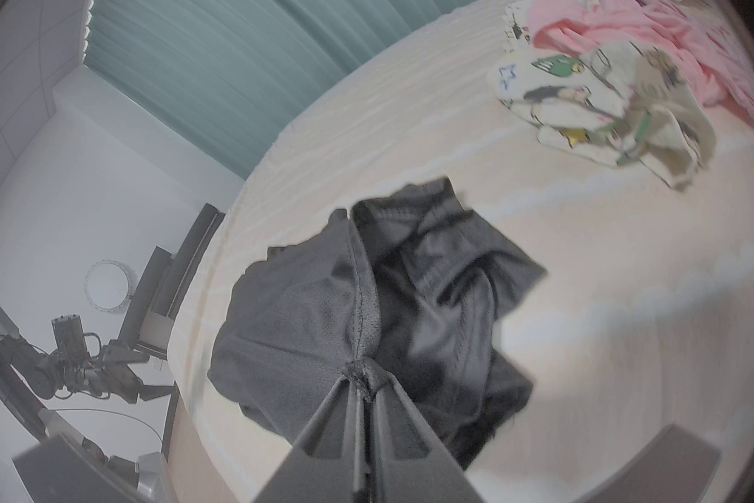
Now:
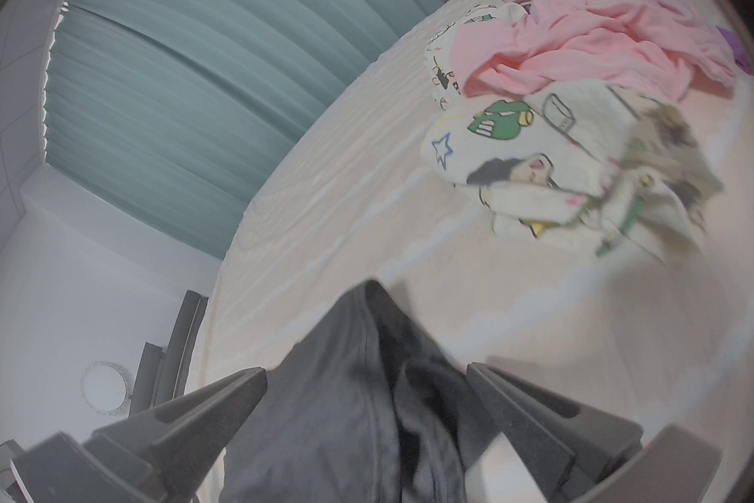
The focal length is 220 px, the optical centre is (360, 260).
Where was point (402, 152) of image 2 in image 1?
[465, 83]
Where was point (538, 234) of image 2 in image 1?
[573, 145]
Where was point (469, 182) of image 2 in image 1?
[525, 98]
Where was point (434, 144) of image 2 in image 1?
[500, 69]
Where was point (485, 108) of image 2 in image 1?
[548, 56]
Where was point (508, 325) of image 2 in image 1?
[540, 201]
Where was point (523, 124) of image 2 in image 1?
[574, 71]
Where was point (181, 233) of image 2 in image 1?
[211, 147]
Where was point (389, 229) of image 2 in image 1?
[443, 134]
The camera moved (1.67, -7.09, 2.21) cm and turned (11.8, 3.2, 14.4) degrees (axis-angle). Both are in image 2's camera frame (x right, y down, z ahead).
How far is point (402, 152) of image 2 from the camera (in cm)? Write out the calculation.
Same point in image 1: (465, 83)
Lens distortion: too large to triangulate
Estimated depth ≈ 24.1 cm
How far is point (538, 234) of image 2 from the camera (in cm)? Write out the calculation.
Same point in image 1: (573, 145)
Lens distortion: too large to triangulate
Estimated depth ≈ 10.0 cm
